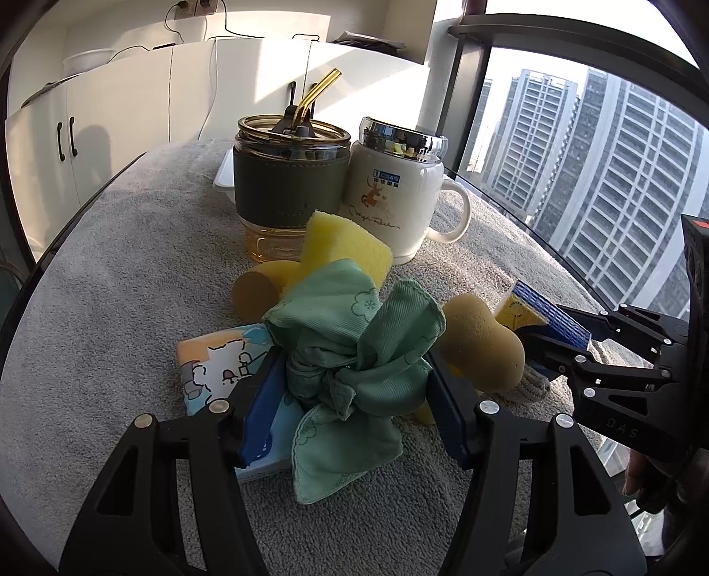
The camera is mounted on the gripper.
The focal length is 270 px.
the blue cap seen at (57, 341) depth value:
No blue cap in view.
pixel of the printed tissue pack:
(213, 368)
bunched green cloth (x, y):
(355, 350)
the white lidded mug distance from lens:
20.2 centimeters.
